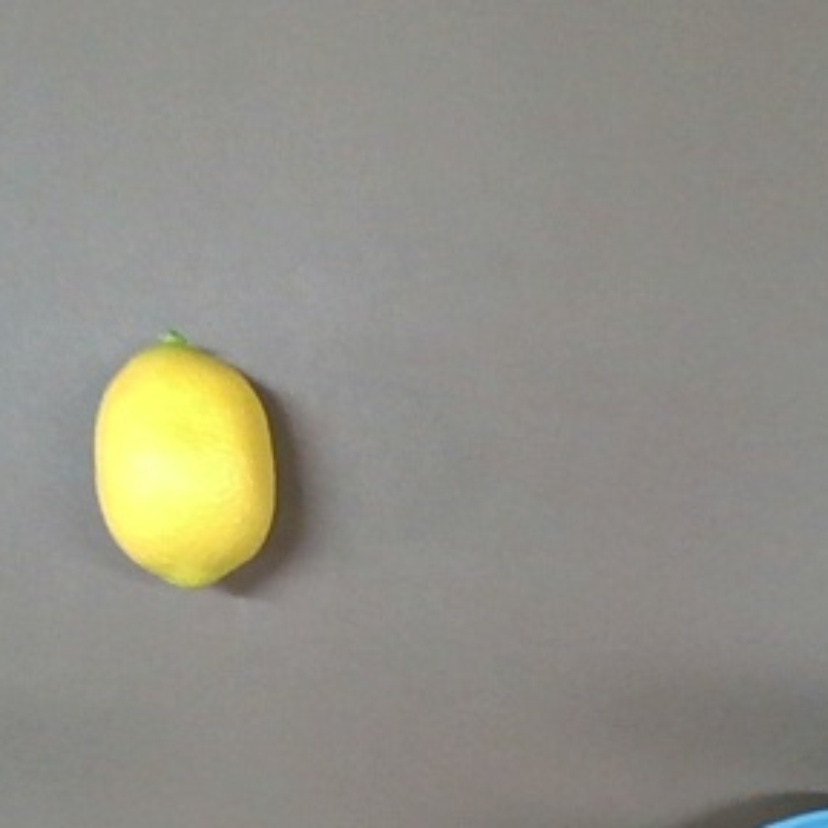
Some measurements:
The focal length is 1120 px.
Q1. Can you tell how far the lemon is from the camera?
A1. The depth is 0.374 m.

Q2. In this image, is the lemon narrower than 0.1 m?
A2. yes

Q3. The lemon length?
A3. That's around 0.086 m.

